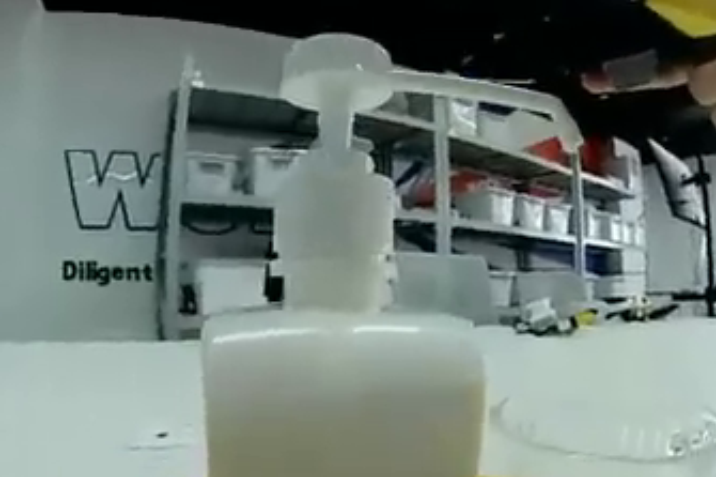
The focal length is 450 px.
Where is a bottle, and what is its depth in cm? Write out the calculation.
Pixel: (345, 405)
Edge pixels: (204, 387), (481, 372)
Size in pixels = √((481 - 204)² + (387 - 372)²) = 277 px
True size ≈ 5.7 cm
Distance from the camera = focal length × true size / size in pixels = 450 × 5.7 / 277 = 9.3 cm
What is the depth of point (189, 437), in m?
0.342
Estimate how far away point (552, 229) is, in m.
3.050
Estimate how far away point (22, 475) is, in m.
0.223
